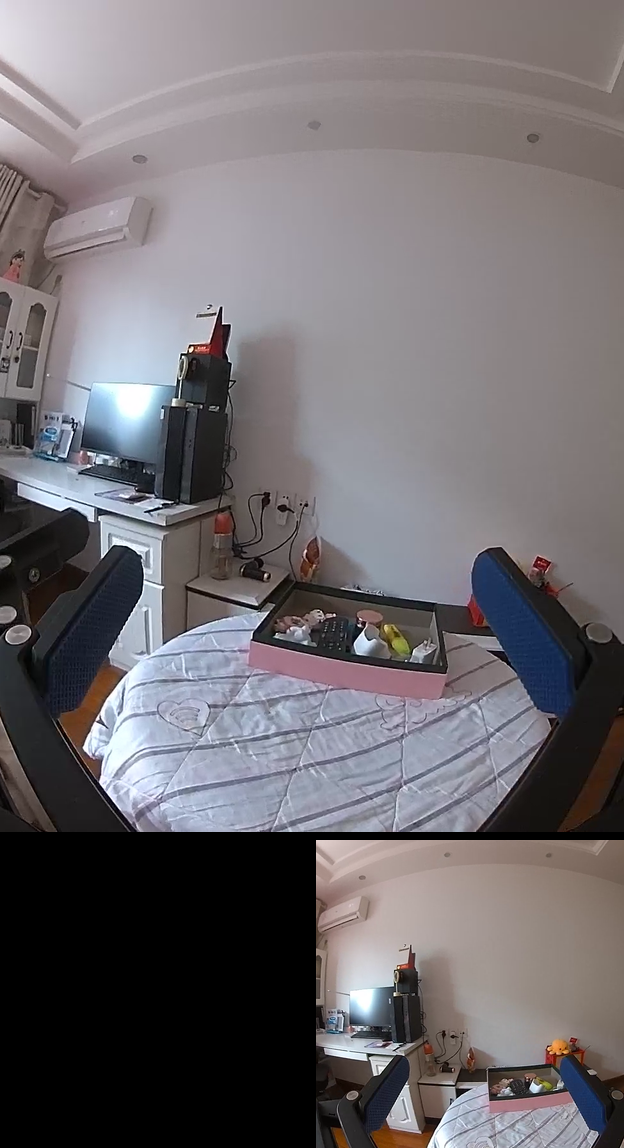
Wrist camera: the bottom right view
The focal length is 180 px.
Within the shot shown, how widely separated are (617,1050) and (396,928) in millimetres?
2754

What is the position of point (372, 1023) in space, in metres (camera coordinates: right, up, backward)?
(-0.917, -0.261, -1.518)

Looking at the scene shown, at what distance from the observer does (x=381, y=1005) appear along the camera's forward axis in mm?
1524

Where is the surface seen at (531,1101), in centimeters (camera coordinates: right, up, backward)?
(17.6, -31.4, -44.6)

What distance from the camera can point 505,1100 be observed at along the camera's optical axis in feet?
1.488

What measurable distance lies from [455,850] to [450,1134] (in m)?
2.128

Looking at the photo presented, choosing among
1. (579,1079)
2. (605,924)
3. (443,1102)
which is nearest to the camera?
(579,1079)

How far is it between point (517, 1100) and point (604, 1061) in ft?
5.629

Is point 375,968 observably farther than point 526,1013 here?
Yes

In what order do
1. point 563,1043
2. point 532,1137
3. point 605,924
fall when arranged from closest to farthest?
point 532,1137
point 563,1043
point 605,924

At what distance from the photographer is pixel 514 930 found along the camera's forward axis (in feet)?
5.335

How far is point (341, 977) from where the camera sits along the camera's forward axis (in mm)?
1767

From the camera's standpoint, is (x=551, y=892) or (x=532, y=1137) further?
(x=551, y=892)

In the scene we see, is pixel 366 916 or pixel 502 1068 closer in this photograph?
pixel 502 1068

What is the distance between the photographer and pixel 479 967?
162.9cm

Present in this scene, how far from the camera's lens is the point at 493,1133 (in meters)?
0.353

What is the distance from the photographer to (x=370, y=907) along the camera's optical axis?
1.788m

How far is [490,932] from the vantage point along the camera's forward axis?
5.387ft

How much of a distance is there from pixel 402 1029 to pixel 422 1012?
13.95 inches

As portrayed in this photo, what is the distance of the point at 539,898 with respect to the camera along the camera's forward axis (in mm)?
1625

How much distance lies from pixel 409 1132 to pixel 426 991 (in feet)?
4.098

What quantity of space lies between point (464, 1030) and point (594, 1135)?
1.397 metres

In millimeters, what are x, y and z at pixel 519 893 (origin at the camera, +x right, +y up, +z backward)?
(496, 1051, -1643)
